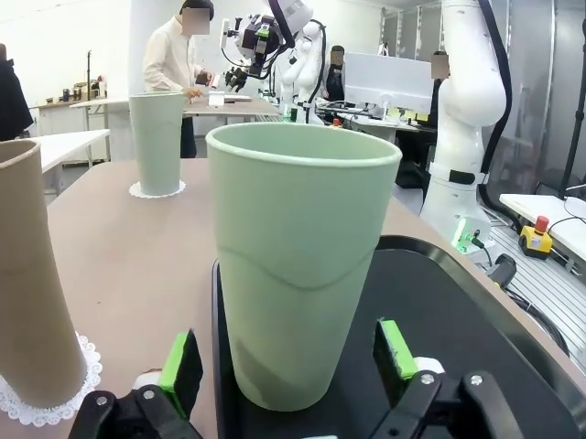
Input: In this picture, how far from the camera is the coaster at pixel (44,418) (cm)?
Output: 14.4 centimetres.
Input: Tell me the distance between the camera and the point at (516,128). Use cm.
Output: 265.7 centimetres.
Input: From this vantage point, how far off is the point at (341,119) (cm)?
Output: 224.1 centimetres.
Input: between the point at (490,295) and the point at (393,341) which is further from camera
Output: The point at (490,295).
